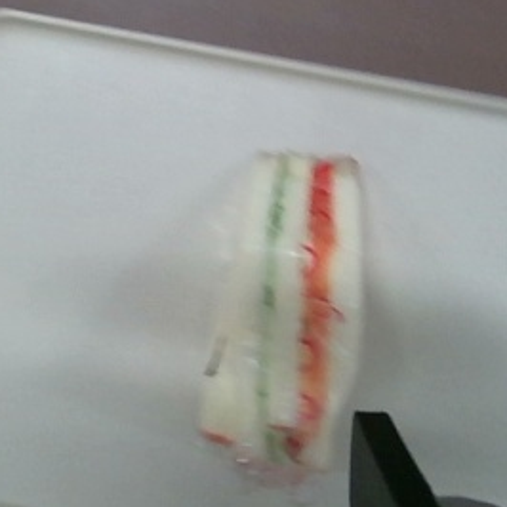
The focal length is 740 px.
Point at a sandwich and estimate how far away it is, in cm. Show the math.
Pixel: (283, 309)
Edges: (260, 468), (322, 157)
Size in the image = √((322 - 260)² + (468 - 157)²) = 317 px
Real size ≈ 14.2 cm
Depth = focal length · real size / size in the image = 740 · 14.2 / 317 = 33.1 cm
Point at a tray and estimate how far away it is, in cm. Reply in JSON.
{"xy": [60, 290], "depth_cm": 36.8}
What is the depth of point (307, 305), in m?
0.303
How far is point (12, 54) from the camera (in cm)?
36.0
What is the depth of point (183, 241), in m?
0.362
